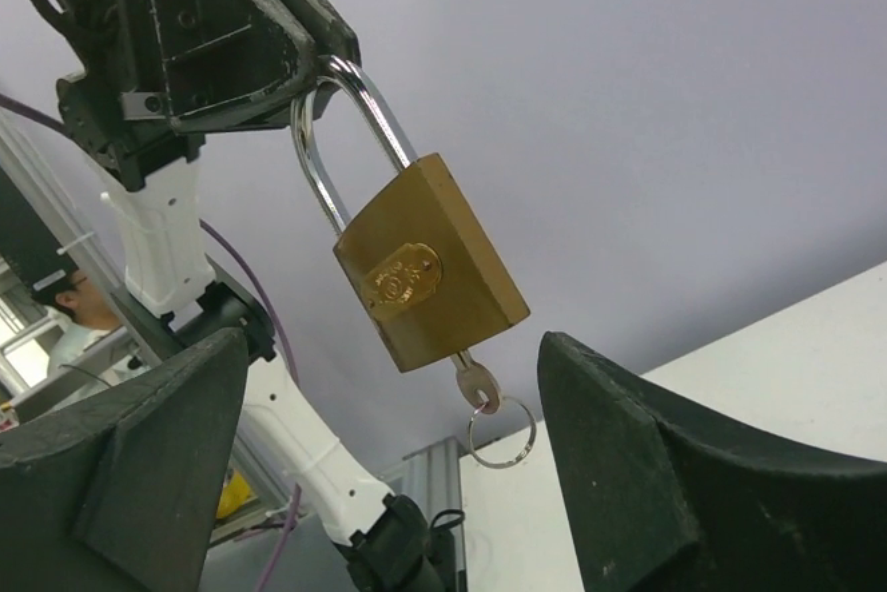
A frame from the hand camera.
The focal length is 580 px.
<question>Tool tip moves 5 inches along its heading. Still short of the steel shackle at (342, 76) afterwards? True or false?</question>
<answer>false</answer>
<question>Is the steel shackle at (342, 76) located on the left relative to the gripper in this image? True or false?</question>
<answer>true</answer>
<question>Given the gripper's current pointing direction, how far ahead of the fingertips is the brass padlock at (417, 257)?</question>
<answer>2.3 centimetres</answer>
